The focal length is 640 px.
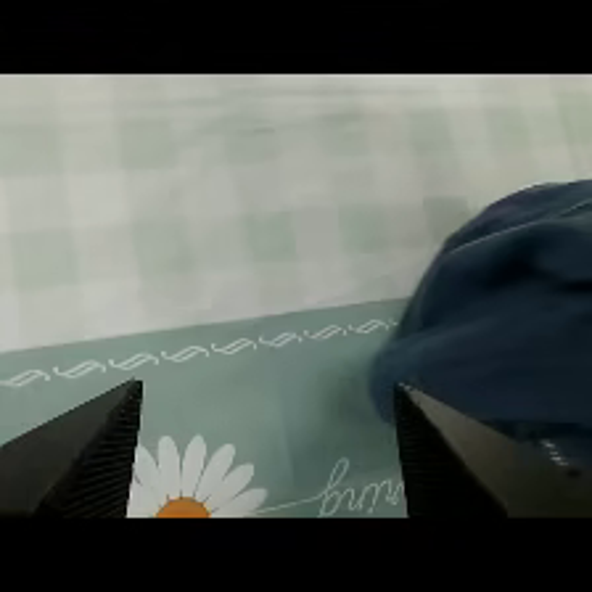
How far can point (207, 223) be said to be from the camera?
1.455 feet

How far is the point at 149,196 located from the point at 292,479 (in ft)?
0.71

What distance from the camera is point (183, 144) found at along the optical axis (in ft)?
1.48

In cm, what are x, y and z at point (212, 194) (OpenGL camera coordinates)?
(-4.5, 7.9, -44.9)

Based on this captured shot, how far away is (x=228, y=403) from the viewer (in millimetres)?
424

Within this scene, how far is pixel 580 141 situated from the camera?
55.6 centimetres

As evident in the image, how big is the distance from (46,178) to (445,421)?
37.6 cm

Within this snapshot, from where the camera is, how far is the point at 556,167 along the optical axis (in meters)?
0.54

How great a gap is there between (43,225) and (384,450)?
0.28m

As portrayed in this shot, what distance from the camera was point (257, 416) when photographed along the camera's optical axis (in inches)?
16.88

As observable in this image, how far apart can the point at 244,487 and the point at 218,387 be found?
0.07 m

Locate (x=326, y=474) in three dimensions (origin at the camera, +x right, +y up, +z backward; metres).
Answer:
(0.035, -0.115, -0.435)

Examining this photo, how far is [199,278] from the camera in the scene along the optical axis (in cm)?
43.5

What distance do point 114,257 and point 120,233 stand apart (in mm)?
17

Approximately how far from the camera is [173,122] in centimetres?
45.1

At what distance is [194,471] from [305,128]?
263 millimetres

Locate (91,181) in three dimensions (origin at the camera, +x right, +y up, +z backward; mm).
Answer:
(-124, 84, -425)

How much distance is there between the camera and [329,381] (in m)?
0.45
